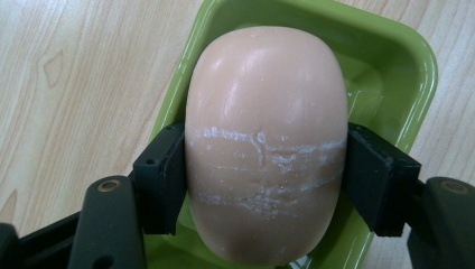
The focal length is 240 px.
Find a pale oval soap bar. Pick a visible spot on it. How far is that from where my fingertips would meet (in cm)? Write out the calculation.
Where the fingertips would meet: pixel (259, 138), depth: about 11.2 cm
Pale oval soap bar: pixel (266, 122), depth: about 6.8 cm
Forward = object depth - fingertip depth = 6.8 - 11.2 = -4.4 cm
Right of the fingertips: about -0.2 cm
Down from the fingertips: about -0.5 cm
Distance = sqrt(forward^2 + right^2 + down^2) = sqrt((-4.4)^2 + (-0.2)^2 + (-0.5)^2) = 4.4 cm
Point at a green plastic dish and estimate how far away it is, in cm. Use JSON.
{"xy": [383, 53], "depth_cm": 9.2}
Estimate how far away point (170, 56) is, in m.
0.132
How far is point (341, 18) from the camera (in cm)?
8.6
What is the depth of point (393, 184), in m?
0.066
